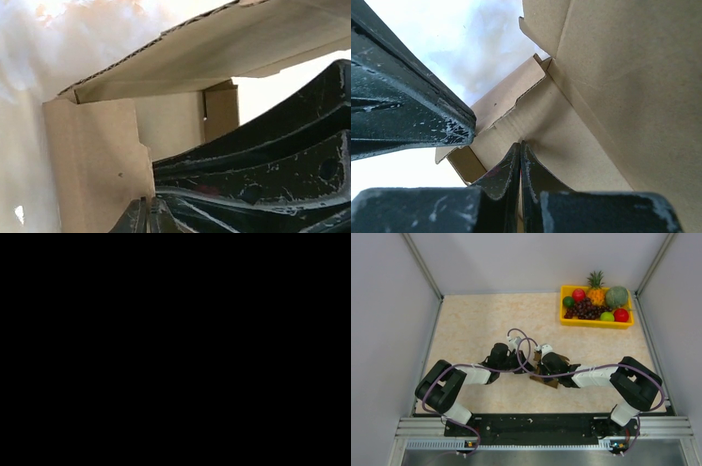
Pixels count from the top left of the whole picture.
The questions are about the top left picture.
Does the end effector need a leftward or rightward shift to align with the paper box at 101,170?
Left
